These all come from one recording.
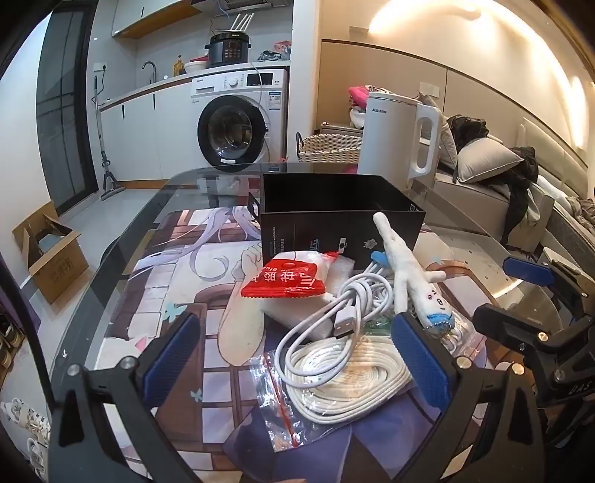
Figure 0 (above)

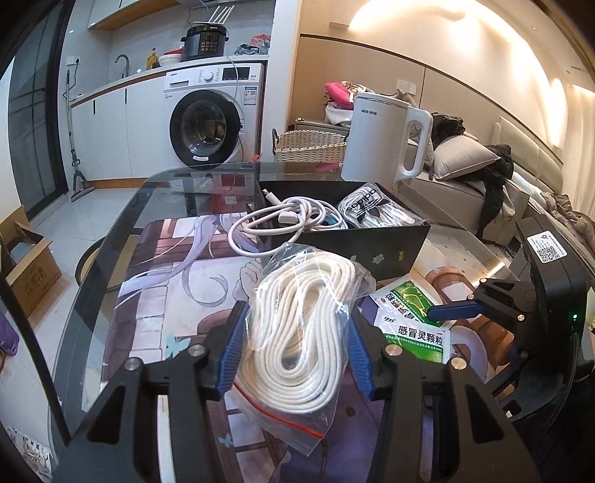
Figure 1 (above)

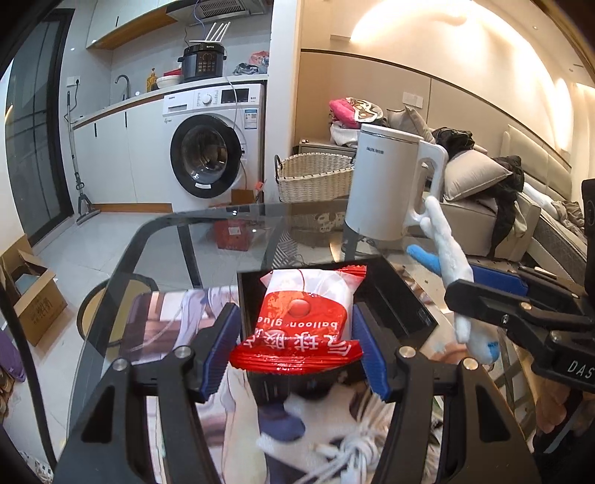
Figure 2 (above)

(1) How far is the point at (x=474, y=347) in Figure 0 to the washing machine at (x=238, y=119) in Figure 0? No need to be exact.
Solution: 148 cm
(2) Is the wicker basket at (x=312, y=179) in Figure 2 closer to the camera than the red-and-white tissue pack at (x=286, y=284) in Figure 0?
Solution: no
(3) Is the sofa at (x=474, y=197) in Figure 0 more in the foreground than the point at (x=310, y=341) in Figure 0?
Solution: no
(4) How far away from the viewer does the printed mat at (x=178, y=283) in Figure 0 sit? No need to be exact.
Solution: 22 cm
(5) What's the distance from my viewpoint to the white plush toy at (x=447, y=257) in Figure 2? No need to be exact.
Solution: 12 cm
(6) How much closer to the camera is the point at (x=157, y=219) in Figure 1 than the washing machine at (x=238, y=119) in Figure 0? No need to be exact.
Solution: 89 cm
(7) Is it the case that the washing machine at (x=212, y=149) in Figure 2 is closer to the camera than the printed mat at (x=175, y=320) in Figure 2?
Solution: no
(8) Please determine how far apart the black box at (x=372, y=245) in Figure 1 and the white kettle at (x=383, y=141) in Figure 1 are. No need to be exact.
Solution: 33 cm
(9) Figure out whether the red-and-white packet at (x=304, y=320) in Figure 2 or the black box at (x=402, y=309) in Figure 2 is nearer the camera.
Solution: the red-and-white packet
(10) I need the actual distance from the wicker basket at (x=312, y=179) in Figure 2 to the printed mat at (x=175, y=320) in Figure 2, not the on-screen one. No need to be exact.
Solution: 82 cm
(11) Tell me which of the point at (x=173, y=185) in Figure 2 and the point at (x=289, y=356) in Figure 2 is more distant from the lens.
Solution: the point at (x=173, y=185) in Figure 2
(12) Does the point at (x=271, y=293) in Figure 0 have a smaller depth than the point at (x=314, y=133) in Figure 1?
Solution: yes
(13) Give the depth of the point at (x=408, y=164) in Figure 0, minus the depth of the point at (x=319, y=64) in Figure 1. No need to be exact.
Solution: -87 cm
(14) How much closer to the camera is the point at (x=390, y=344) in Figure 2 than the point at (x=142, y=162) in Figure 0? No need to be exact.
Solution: 142 cm
